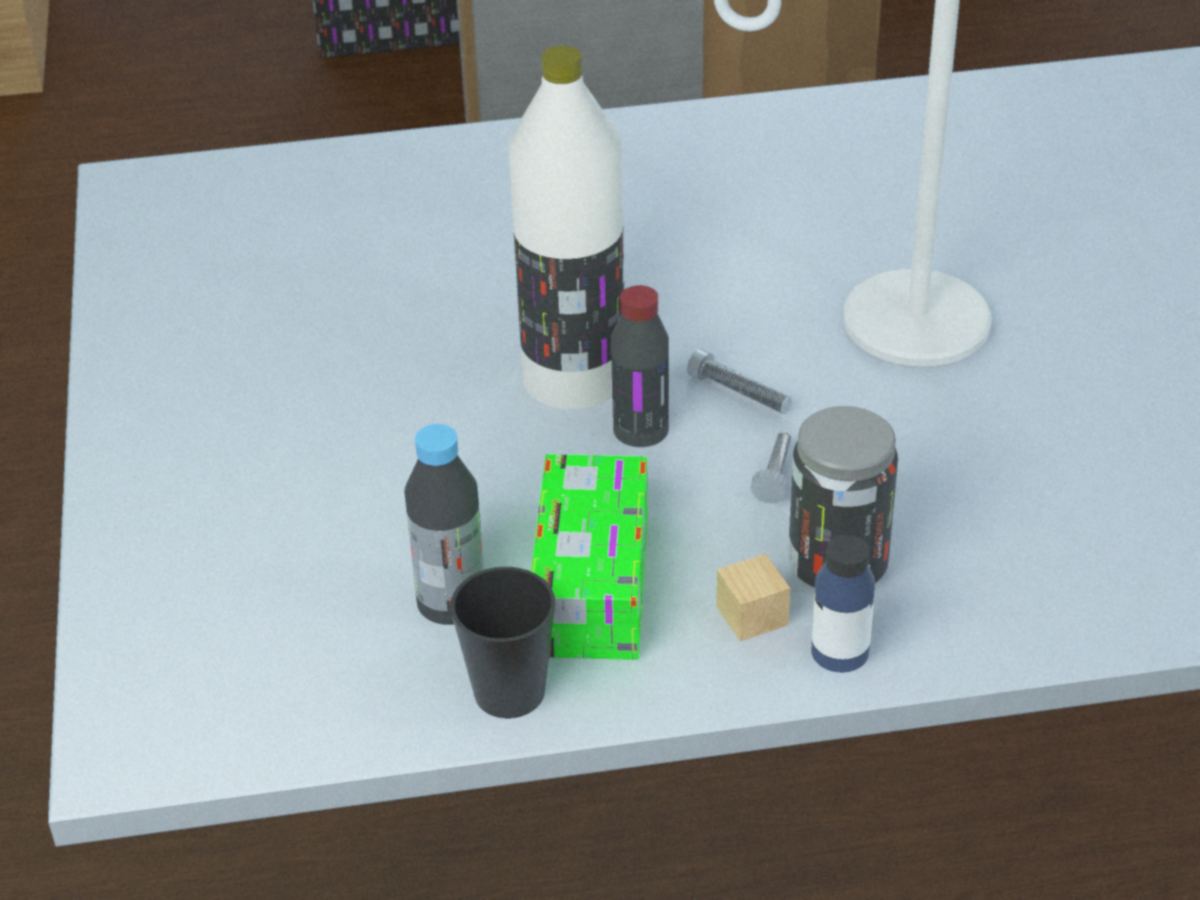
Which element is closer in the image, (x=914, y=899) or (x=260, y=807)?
(x=260, y=807)

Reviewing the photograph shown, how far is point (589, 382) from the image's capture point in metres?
1.757

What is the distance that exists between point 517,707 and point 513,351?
42.0cm

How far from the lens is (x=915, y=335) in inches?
71.44

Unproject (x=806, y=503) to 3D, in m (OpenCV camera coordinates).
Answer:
(0.151, 0.039, 1.555)

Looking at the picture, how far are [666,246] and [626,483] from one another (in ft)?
1.306

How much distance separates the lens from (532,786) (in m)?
2.623

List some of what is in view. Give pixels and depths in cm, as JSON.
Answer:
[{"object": "block", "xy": [753, 597], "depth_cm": 154.7}]

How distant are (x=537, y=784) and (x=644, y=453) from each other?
0.991 metres

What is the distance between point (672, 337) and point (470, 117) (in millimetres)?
1352

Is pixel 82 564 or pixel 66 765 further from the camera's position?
pixel 82 564

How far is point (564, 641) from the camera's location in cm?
154.8

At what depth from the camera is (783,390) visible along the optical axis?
5.857ft

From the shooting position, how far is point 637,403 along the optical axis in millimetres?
1704

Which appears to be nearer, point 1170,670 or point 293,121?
point 1170,670

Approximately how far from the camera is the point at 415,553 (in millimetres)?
1554

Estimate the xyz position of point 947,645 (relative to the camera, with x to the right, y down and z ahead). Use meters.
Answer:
(0.255, 0.144, 1.562)

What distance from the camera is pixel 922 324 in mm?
1826
